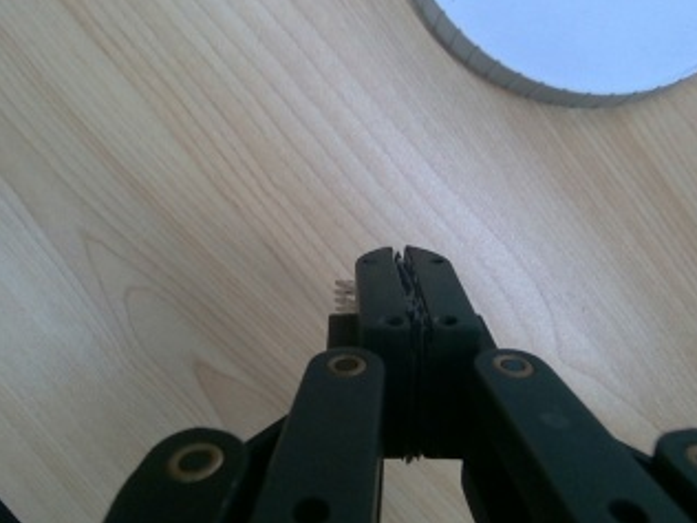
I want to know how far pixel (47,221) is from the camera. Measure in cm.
20.4 cm
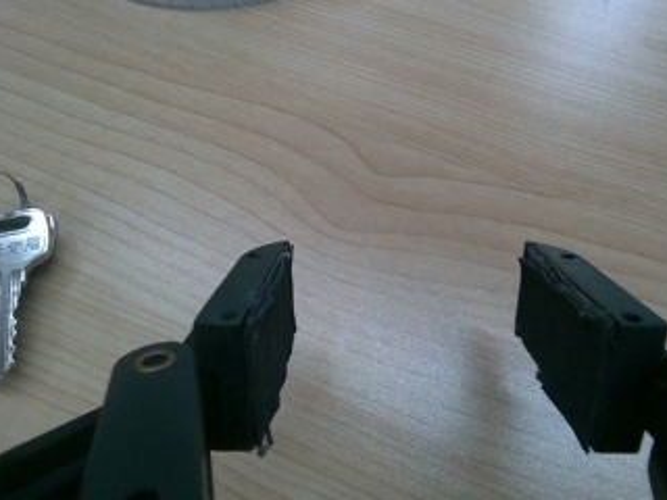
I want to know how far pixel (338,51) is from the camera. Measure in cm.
18.8 cm
